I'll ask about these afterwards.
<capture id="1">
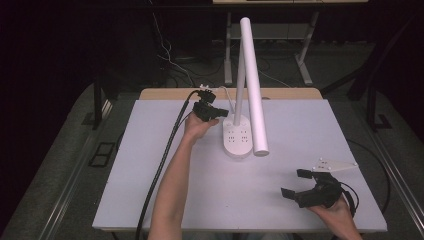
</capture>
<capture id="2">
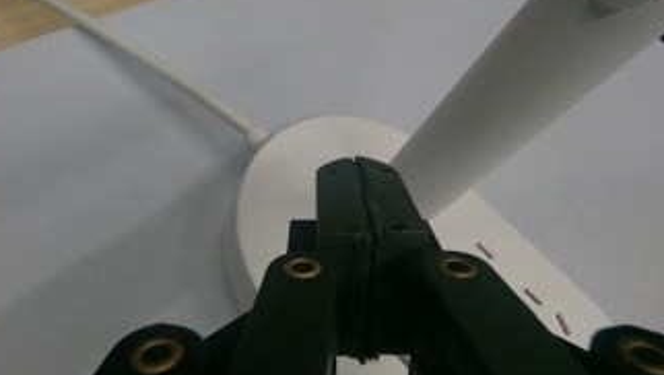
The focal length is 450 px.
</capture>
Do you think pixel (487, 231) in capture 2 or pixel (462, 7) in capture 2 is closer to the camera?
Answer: pixel (487, 231) in capture 2
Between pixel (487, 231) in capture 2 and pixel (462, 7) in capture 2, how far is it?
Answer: approximately 200mm
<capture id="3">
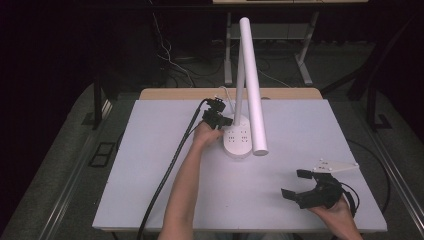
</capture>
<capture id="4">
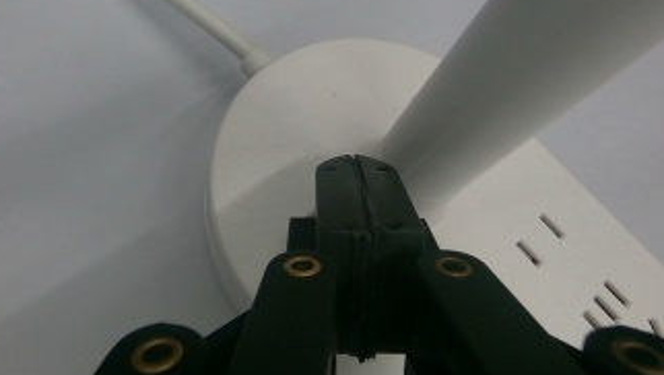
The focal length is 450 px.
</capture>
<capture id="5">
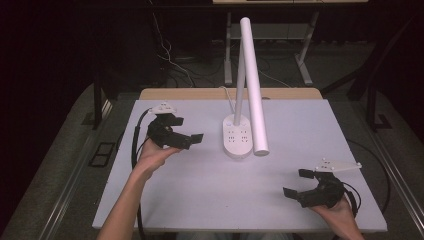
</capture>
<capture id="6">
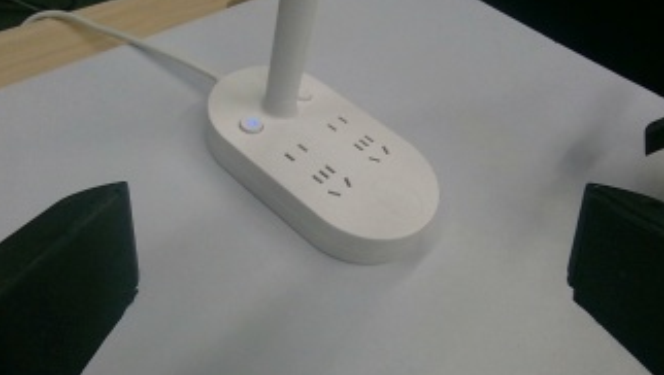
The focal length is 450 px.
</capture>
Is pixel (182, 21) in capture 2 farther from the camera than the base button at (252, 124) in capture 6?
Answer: no
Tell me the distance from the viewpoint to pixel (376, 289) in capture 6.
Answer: approximately 280mm
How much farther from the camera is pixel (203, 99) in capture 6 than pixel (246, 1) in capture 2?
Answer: 103mm
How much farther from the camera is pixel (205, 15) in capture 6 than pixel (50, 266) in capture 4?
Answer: 339mm
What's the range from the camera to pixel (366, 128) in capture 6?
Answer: approximately 322mm
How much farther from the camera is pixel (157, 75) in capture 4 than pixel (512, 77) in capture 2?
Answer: 58mm
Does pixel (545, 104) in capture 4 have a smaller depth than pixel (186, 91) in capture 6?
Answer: yes
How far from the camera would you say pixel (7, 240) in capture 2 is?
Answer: approximately 148mm
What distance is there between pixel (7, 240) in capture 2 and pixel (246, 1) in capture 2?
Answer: approximately 169mm
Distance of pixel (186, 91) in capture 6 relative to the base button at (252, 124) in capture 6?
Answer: approximately 89mm
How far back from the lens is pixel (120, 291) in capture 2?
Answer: approximately 153mm
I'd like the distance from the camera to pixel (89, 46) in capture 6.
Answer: approximately 389mm
